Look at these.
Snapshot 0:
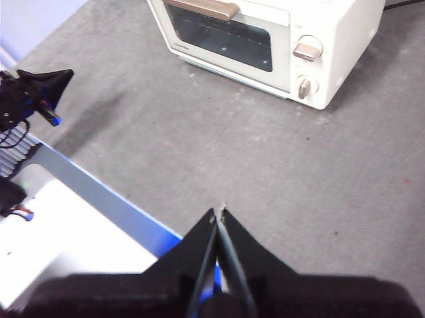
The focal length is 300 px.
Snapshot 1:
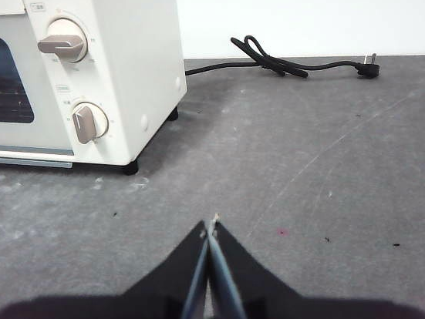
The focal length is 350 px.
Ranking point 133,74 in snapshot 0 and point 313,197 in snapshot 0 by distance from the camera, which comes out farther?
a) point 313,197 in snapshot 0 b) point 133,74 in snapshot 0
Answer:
b)
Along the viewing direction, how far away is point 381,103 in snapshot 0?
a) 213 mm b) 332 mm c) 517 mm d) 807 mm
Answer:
c)
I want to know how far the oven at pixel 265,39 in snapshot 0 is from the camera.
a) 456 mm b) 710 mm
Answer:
a)
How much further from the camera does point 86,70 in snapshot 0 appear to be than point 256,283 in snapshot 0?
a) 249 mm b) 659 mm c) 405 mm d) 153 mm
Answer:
b)
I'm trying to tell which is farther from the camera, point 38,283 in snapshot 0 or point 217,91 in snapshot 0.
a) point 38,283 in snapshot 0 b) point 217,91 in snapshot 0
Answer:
b)
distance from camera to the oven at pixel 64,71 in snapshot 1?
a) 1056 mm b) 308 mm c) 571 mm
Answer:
b)
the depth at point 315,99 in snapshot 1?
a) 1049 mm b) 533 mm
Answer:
b)
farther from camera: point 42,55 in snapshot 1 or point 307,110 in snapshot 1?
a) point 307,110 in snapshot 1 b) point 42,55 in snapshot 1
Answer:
a)
